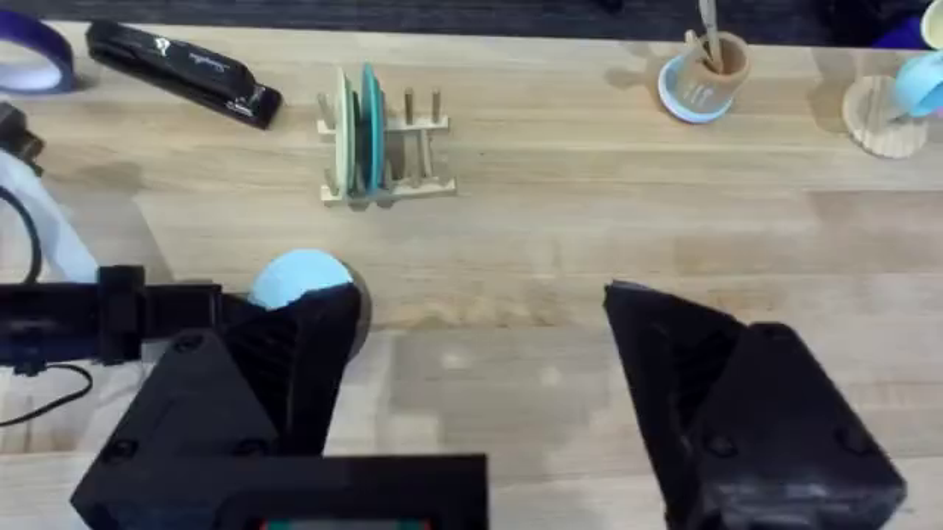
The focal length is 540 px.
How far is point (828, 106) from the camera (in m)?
0.61
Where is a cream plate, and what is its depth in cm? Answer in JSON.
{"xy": [342, 130], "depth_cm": 42.8}
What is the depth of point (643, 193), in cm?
55.4
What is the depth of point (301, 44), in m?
0.56
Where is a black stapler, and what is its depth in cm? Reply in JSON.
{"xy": [184, 66], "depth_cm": 47.7}
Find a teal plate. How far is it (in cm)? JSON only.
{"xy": [372, 130], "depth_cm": 41.7}
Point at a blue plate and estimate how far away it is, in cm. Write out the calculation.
Location: (296, 277)
Opposite edges: (251, 291), (339, 260)
Span in pixels = sqrt((339 - 251)**2 + (291 - 260)**2) = 93 px
Real span ~ 8.1 cm
Distance from the camera = focal length * real span / span in pixels = 540 * 8.1 / 93 = 47.0 cm
